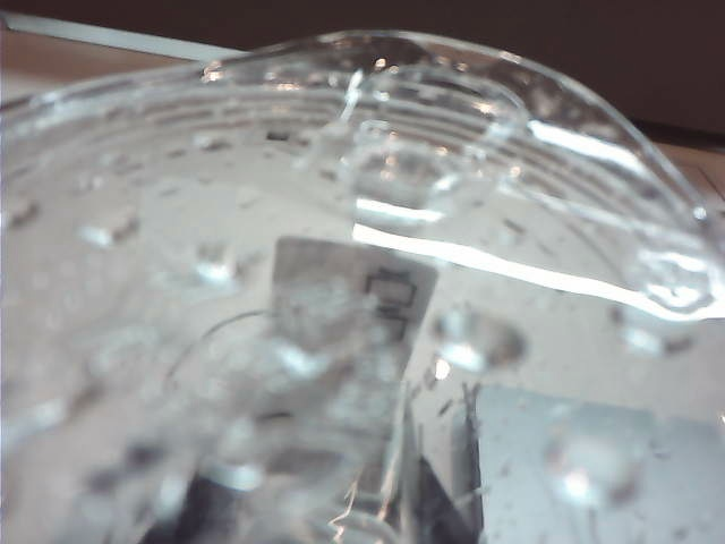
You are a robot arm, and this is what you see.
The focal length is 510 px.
Estimate, in the real 3D scene, the distance from the spot at [111, 25] to the spot at [130, 39]. Give it in cm. Answer: About 2.0 cm
Estimate, in the real 3D scene, the distance from the spot at [145, 24] to the spot at [215, 24]. Give it in cm. Answer: About 7.0 cm
Estimate, in the real 3D scene, the distance from the spot at [441, 33] to the spot at [213, 222]. Give it in cm. Answer: About 29.9 cm
Could you check which is nearer to the camera, the spot at [213, 222] or the spot at [145, 24]? Answer: The spot at [213, 222]
Estimate the camera's range to the spot at [441, 33]. Give it in cm. Answer: About 46.5 cm
Order the spot at [182, 222] and the spot at [130, 39] by distance to the camera: which is closest? Answer: The spot at [182, 222]
